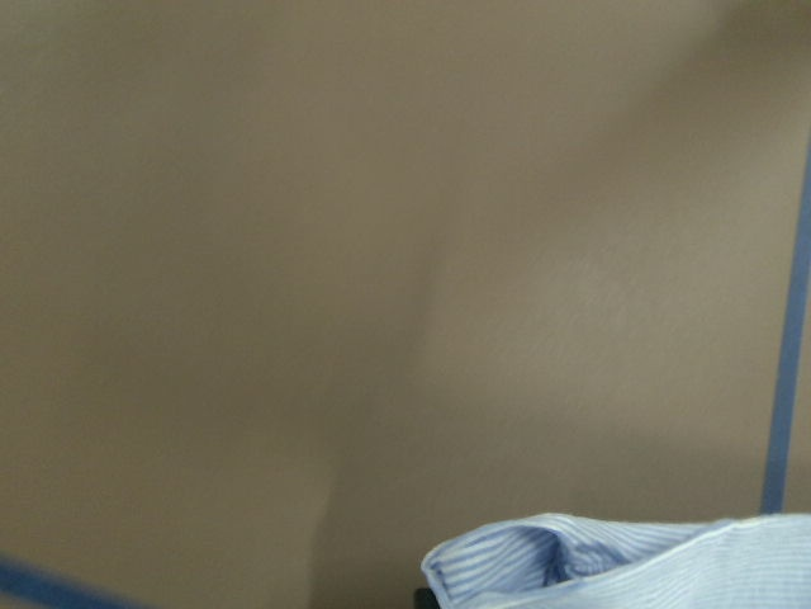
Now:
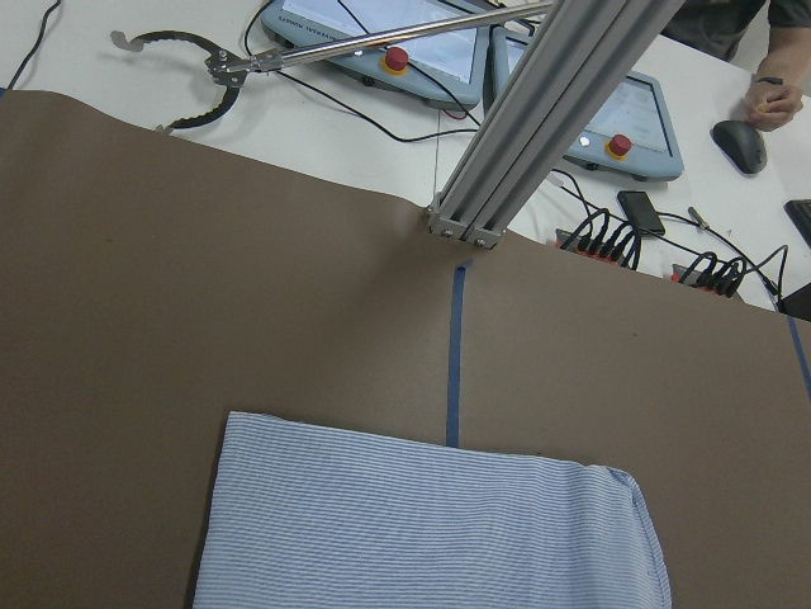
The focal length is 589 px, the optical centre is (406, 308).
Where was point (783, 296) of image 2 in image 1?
out of view
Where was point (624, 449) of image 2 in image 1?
out of view
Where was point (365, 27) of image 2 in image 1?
out of view
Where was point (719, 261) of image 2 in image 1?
out of view
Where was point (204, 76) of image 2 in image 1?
out of view
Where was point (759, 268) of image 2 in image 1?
out of view
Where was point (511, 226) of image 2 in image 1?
out of view
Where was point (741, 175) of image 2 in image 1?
out of view
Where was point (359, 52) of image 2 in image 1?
out of view
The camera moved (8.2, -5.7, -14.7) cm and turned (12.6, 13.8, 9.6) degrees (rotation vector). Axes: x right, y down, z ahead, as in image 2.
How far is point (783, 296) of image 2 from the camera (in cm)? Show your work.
Match in image 1: out of view, so can't triangulate
Depth: about 83.2 cm
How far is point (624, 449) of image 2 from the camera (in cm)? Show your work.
Match in image 1: out of view, so can't triangulate
Depth: about 49.5 cm
